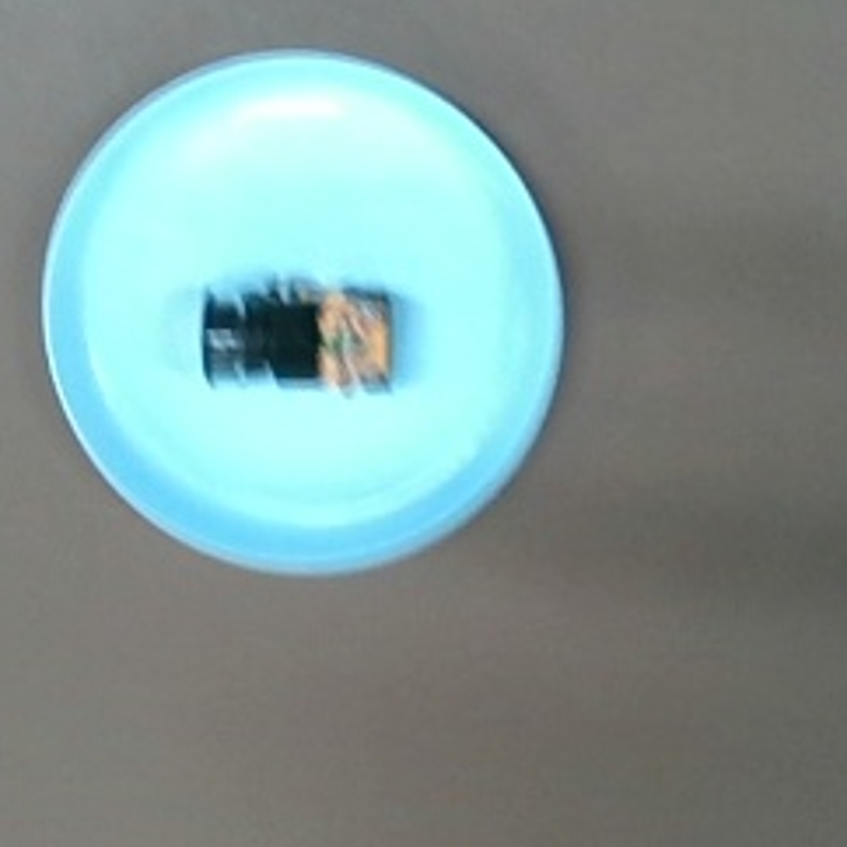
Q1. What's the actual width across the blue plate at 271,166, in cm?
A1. 18.8 cm

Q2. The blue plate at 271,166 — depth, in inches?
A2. 19.2 in

